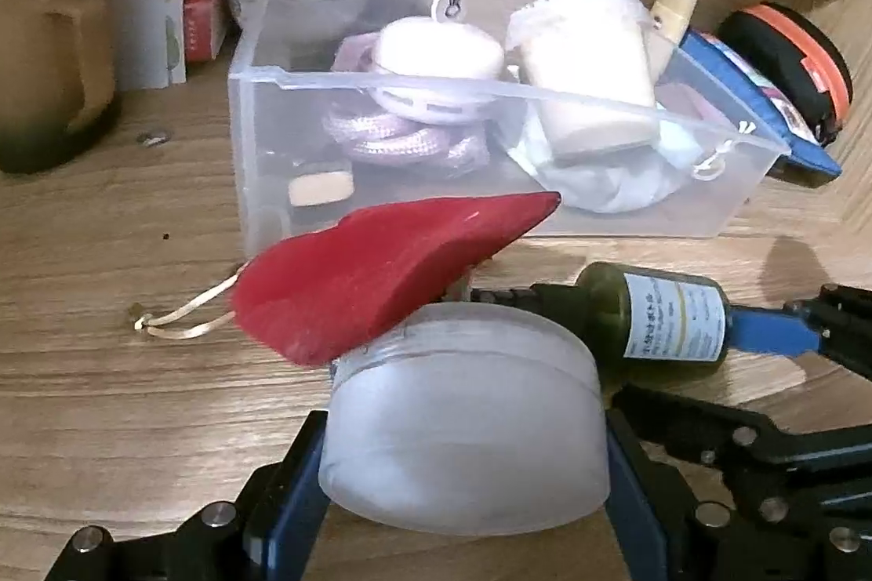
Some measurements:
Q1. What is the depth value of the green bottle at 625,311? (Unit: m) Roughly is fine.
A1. 0.15

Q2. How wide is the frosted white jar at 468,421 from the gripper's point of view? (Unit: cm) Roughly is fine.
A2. 6

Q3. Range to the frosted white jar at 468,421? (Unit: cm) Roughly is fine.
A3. 8

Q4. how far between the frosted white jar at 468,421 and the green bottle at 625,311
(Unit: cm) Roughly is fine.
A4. 9

